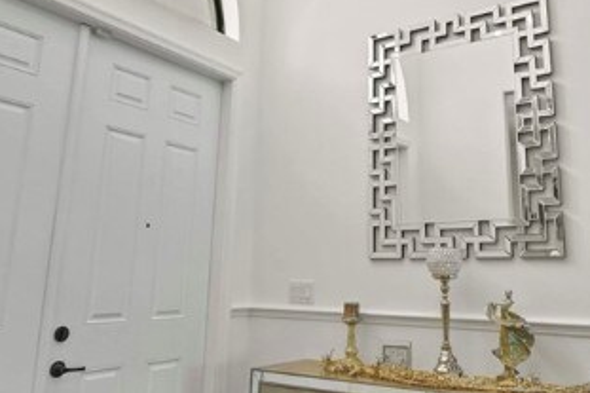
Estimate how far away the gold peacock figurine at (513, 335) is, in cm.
223.0
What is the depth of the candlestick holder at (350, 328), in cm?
267.2
